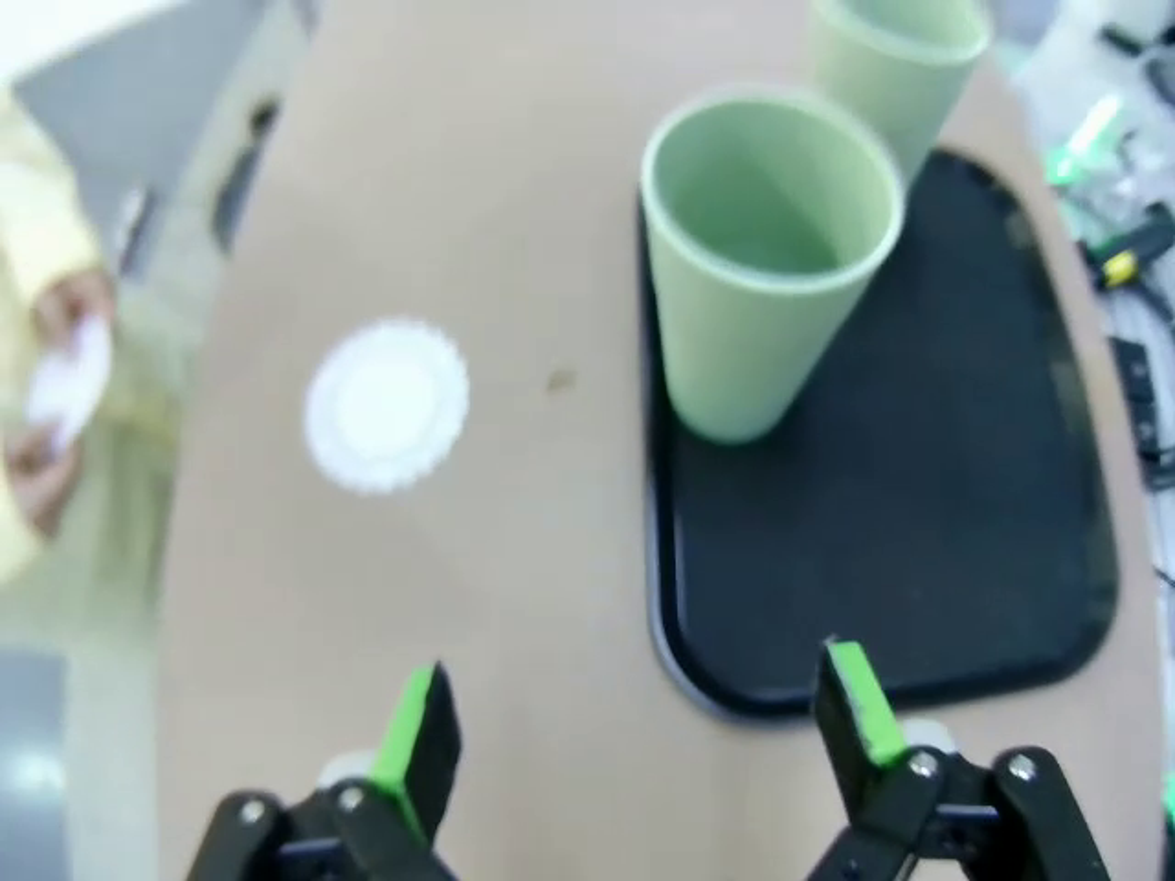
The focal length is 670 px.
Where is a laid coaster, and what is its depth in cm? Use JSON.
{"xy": [390, 393], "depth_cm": 36.8}
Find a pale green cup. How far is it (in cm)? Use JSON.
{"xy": [773, 197], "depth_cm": 25.1}
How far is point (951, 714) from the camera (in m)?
0.284
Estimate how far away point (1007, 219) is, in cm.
36.5
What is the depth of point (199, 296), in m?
1.493
